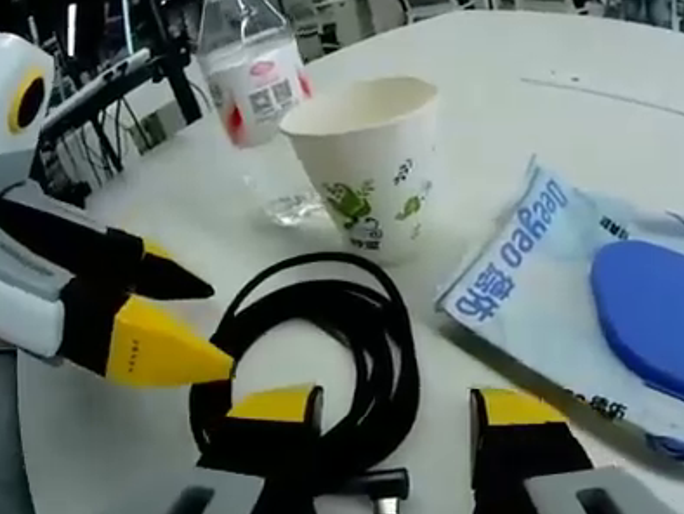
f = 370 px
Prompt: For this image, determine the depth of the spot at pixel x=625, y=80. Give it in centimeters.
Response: 28.6 cm

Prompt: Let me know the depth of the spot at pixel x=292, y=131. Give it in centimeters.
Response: 16.0 cm

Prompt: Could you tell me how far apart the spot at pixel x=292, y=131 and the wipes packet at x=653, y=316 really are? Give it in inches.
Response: 7.0 in

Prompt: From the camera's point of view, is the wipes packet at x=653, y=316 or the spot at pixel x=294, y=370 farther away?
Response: the spot at pixel x=294, y=370

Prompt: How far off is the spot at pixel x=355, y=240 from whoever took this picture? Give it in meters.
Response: 0.182 m

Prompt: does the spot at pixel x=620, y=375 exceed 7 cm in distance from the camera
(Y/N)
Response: Y

